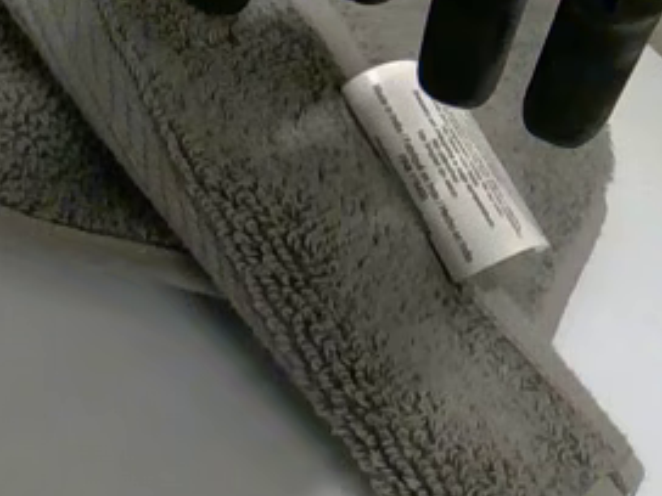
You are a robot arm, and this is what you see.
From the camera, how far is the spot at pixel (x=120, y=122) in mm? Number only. 165
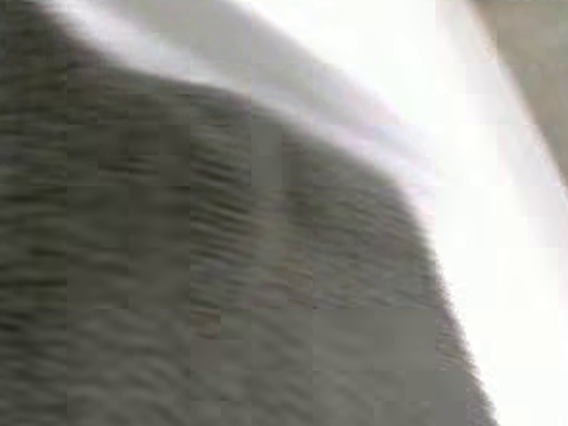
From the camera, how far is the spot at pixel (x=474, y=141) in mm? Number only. 608
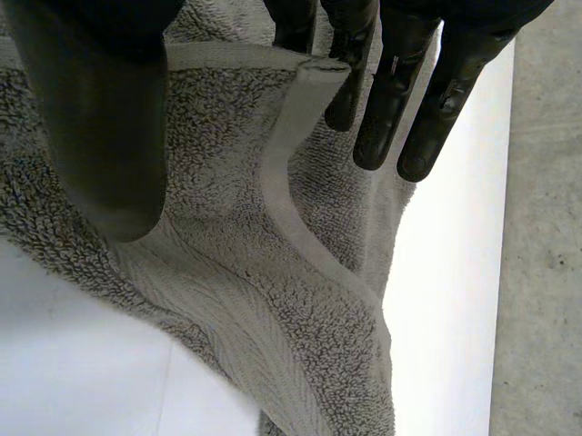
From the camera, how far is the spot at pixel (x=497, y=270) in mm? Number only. 553
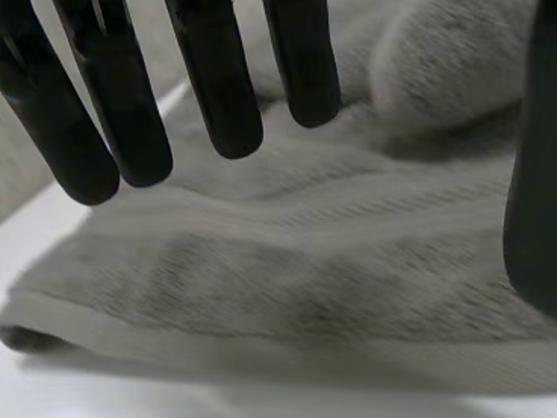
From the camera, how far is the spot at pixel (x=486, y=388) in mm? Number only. 159
